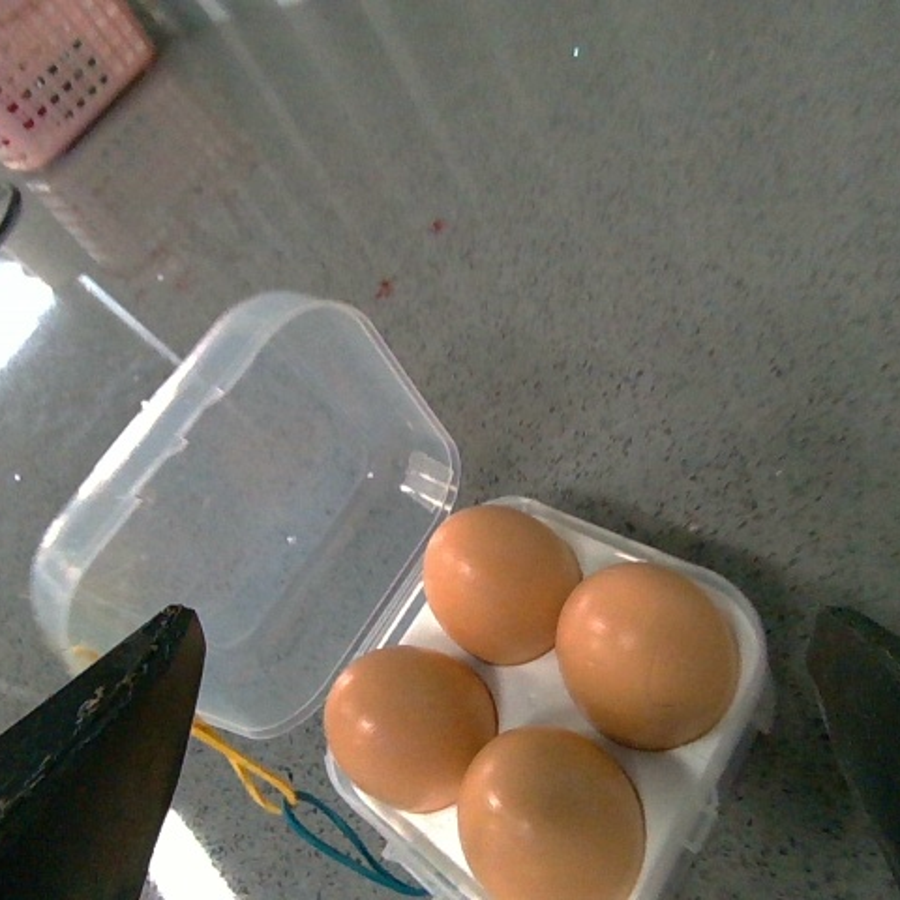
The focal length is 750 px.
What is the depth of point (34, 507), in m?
0.456
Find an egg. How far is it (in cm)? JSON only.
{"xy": [409, 713], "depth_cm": 18.7}
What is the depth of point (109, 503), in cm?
15.4
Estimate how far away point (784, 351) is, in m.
0.249
